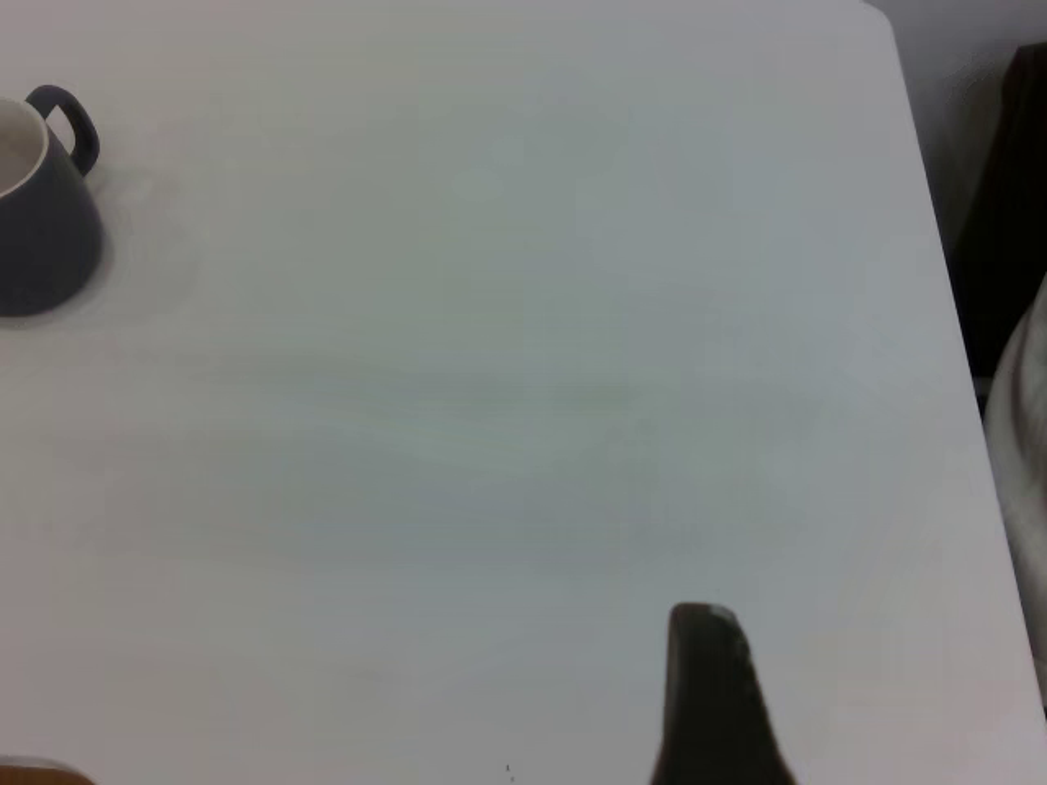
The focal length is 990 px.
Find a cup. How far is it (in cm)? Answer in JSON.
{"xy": [49, 213], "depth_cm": 49.0}
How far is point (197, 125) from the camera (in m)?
0.60
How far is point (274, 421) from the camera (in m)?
0.51
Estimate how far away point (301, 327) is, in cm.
53.4
